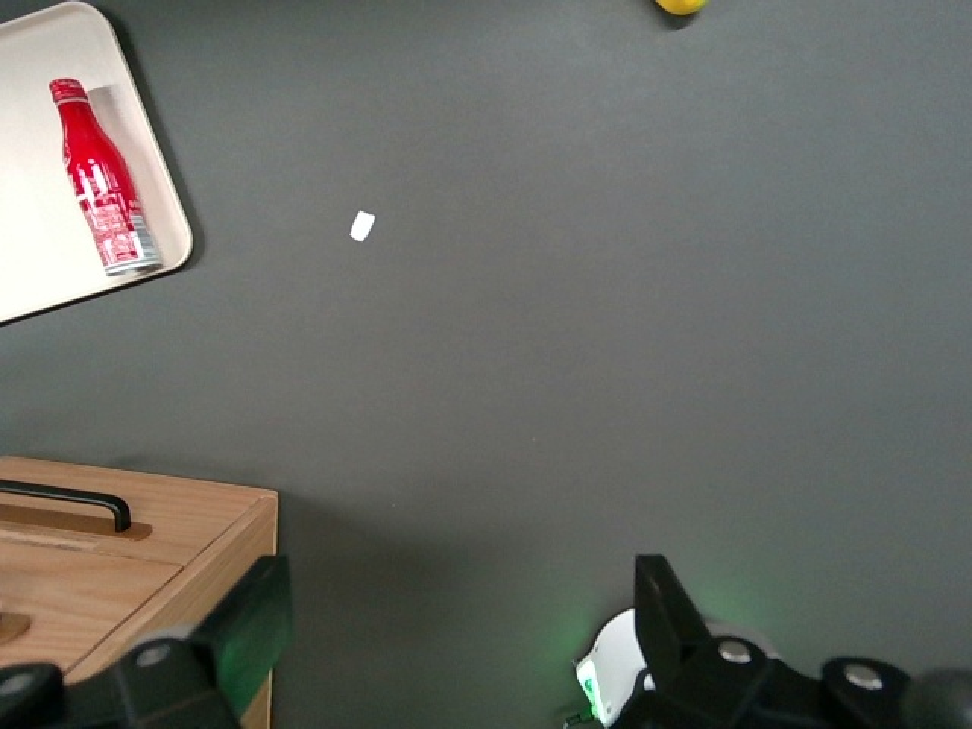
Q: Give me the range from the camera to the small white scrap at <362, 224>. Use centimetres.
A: 61.1 centimetres
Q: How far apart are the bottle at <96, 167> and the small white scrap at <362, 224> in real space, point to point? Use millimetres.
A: 264 millimetres
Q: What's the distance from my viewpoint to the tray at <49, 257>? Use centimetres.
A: 63.4 centimetres
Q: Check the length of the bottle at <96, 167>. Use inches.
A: 7.5 inches
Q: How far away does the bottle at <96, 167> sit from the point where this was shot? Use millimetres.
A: 574 millimetres
